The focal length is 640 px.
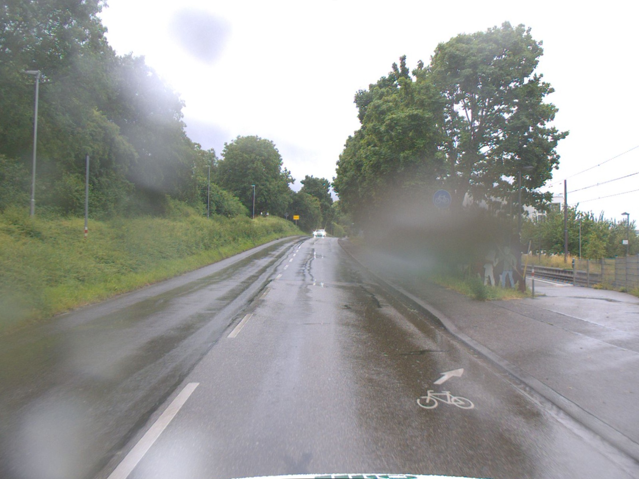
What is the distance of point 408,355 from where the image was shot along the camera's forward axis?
847cm

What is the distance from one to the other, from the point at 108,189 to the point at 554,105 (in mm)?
25718

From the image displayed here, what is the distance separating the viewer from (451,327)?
11126 mm

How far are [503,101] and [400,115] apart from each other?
13.1 ft

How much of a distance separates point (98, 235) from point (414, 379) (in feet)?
57.0

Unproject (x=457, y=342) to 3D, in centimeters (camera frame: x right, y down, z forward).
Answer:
(210, 149, 974)

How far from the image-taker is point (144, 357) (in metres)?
8.27

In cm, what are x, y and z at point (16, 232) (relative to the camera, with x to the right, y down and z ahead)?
(-814, -17, 1752)

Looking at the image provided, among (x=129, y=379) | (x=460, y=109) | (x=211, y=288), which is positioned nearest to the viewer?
(x=129, y=379)

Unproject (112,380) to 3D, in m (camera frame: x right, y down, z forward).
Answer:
(-2.25, 1.46, 7.06)

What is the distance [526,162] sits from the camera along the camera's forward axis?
23543mm

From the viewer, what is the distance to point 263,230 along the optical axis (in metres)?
68.7

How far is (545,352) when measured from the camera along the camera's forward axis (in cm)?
838

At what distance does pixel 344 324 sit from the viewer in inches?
447

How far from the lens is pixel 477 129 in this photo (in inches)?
1120

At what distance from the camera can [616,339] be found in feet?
29.4

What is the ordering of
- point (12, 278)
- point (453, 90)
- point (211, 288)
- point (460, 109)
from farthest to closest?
point (460, 109), point (453, 90), point (211, 288), point (12, 278)

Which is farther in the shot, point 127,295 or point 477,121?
point 477,121

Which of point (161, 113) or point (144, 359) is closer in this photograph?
point (144, 359)

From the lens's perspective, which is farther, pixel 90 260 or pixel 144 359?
pixel 90 260

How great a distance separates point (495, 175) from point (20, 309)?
1946cm

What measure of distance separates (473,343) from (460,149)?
1973 cm

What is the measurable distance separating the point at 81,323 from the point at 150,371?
4450 mm
